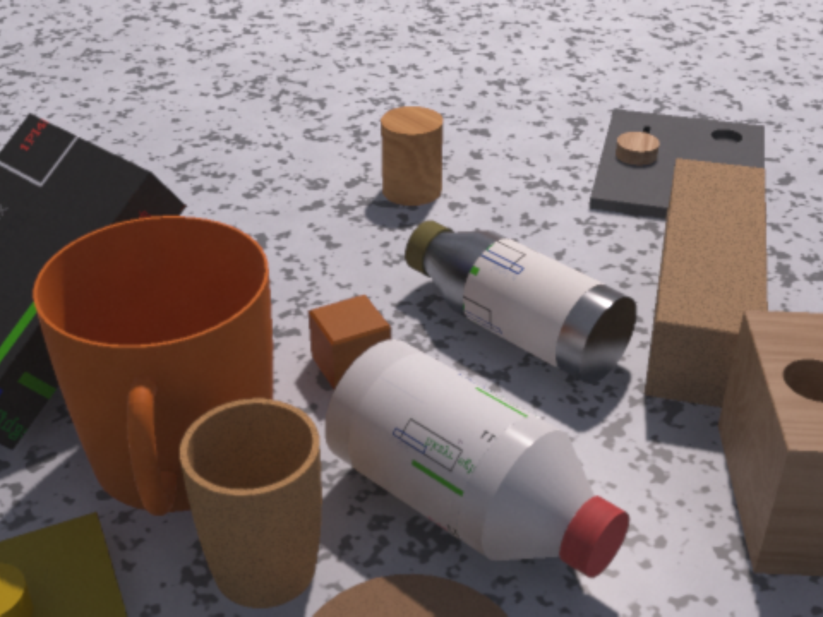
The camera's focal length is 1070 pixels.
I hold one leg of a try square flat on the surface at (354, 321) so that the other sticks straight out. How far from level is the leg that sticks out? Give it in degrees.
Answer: 90
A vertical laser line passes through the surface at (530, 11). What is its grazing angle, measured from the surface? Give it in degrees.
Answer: 90
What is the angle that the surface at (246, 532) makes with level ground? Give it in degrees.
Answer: 88
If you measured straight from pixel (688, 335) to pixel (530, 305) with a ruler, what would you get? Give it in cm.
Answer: 7.8
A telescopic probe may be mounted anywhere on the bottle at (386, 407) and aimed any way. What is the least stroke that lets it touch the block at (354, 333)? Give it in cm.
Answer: 3.4
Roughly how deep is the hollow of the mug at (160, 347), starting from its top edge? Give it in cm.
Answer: 9.6
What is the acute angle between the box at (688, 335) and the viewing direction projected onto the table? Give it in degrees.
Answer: 15
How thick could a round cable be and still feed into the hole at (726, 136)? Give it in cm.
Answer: 2.2
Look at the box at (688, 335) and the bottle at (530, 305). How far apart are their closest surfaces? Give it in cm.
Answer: 0.9
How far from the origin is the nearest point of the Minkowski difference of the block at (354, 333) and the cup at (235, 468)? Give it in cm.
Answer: 8.9
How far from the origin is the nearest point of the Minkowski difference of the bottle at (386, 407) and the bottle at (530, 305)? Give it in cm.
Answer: 6.3
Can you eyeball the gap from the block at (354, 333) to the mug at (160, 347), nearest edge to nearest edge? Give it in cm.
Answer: 3.5
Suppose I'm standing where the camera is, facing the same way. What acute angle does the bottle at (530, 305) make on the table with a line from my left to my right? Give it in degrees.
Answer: 44
